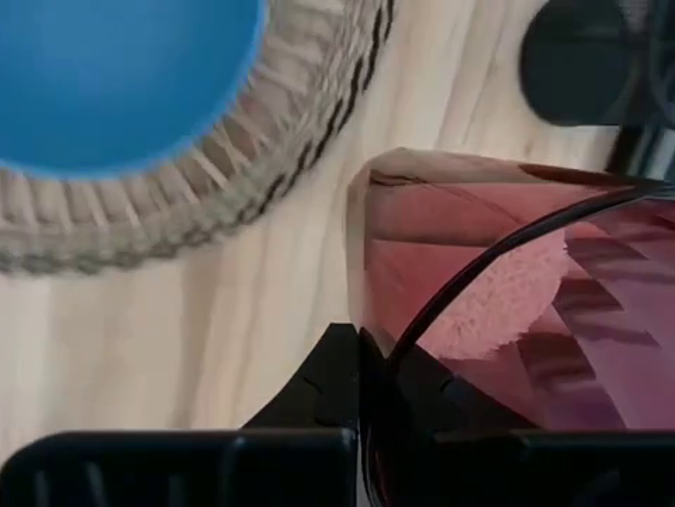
Looking through the camera, the spot at pixel x=78, y=48 is about 0.20 m away.
Straight-line distance, the spot at pixel x=609, y=147 to the spot at pixel x=93, y=133: 0.33 m.
The spot at pixel x=93, y=133 is at a depth of 0.19 m.
The camera is separated from the spot at pixel x=89, y=41 by 0.20 m.
Measured from the camera, the spot at pixel x=370, y=357 is 0.09 m away.
